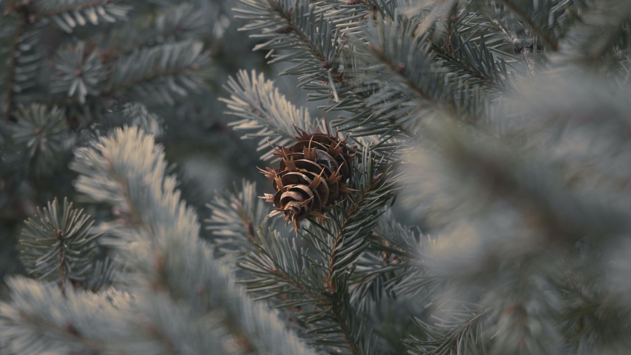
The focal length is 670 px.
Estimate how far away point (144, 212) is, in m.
0.281
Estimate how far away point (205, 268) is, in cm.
27.0
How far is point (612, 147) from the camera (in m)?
0.224
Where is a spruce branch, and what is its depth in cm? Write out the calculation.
Position in the image: (159, 72)
Endpoints: (103, 90), (209, 61)
Size in the image = √((209 − 103)² + (90 − 61)²) = 110 px
Actual size ≈ 8.7 cm
Distance = focal length × actual size / size in the image = 670 × 8.7 / 110 = 53.0 cm
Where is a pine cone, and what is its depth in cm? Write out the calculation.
Position in the image: (309, 176)
Endpoints: (271, 215), (337, 138)
Size in the image = √((337 − 271)² + (215 − 138)²) = 101 px
Actual size ≈ 5.1 cm
Distance = focal length × actual size / size in the image = 670 × 5.1 / 101 = 33.8 cm
